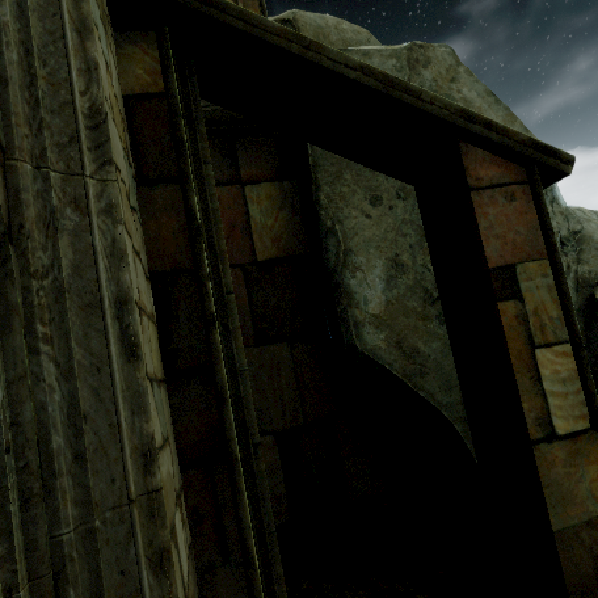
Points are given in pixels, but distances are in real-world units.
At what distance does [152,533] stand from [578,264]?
6.41 m

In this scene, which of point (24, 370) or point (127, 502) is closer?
point (24, 370)

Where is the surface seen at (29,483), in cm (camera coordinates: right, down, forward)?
(-78, 54, 116)

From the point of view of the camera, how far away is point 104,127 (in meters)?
1.82

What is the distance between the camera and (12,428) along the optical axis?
3.86 feet

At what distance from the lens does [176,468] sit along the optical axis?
8.22 ft

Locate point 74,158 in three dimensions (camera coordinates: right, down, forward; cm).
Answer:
(-93, -58, 173)

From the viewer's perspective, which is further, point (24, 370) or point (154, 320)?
point (154, 320)

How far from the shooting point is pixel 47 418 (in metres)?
1.40

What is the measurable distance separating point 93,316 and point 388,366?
14.1 ft

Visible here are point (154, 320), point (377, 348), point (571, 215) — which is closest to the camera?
point (154, 320)

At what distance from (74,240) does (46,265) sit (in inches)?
6.4

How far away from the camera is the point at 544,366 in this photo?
3.37m

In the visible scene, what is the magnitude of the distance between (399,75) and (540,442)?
5.00m

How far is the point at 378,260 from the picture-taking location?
5.54m

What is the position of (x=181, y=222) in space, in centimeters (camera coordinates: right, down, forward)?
(-85, -55, 303)

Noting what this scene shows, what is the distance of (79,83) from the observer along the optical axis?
5.94 feet

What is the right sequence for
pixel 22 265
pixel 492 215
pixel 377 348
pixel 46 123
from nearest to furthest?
pixel 22 265 → pixel 46 123 → pixel 492 215 → pixel 377 348

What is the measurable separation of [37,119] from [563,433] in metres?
3.90

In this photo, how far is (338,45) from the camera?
761 cm

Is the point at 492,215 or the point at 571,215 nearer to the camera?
the point at 492,215

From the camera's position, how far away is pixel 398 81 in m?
3.42

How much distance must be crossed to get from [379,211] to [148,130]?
3337 mm
